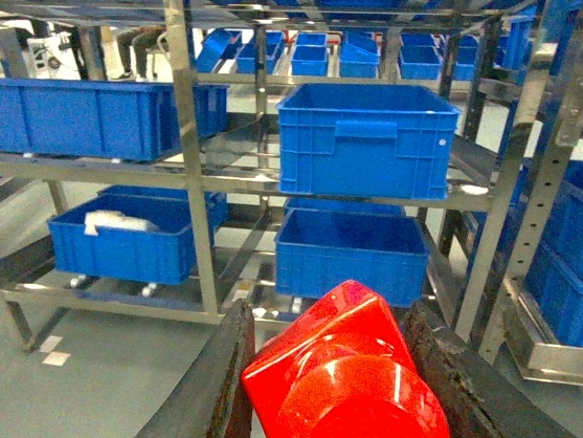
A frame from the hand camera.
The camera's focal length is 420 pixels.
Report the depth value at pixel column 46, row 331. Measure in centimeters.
~143.9 cm

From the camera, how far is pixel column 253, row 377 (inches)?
~2.7 in

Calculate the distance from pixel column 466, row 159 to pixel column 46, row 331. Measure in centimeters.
~145.2 cm

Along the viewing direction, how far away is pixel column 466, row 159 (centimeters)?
~112.8 cm

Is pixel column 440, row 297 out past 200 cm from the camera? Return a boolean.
false

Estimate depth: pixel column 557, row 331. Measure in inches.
~37.7 in

